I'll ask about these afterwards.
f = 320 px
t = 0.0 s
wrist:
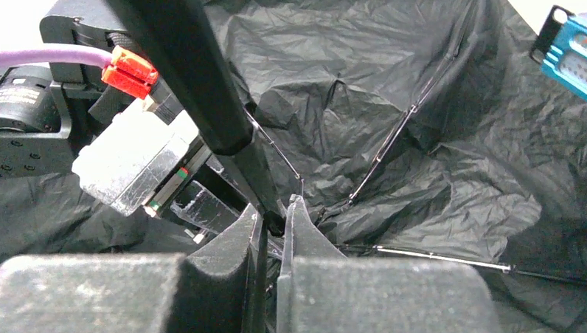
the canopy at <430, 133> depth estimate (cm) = 37.8
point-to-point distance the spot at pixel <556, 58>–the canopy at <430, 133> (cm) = 15.2
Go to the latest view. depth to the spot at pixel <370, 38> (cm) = 42.0
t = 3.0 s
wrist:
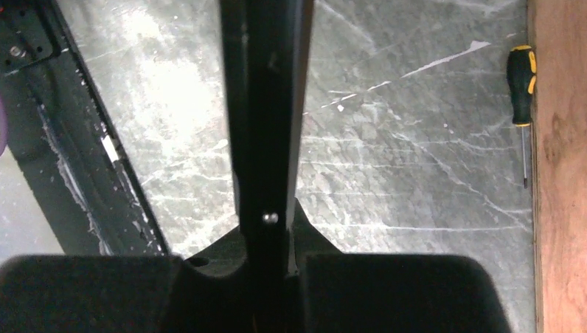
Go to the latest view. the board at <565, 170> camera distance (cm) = 36.0
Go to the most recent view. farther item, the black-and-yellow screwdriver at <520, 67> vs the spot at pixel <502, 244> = spot at pixel <502, 244>
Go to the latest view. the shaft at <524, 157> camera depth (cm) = 36.9
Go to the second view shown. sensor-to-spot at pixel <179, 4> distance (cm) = 34.6
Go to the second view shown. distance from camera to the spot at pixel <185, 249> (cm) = 40.0
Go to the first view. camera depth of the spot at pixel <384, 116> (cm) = 36.9
